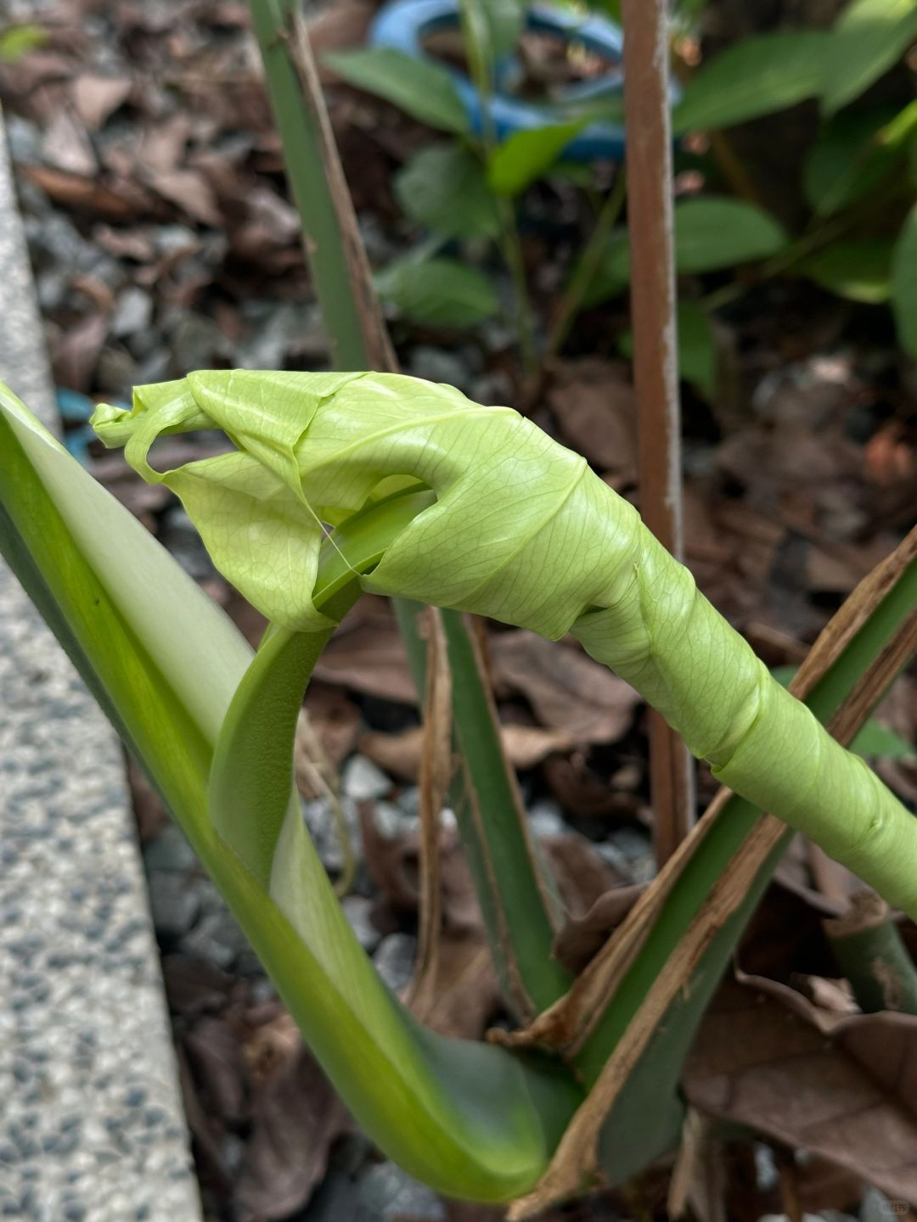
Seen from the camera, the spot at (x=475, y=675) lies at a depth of 0.570 meters.
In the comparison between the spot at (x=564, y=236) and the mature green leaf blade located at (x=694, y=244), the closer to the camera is the mature green leaf blade located at (x=694, y=244).
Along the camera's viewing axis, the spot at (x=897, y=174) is 0.989 meters out.
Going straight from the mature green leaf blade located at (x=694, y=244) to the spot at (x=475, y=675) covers 0.412 meters.
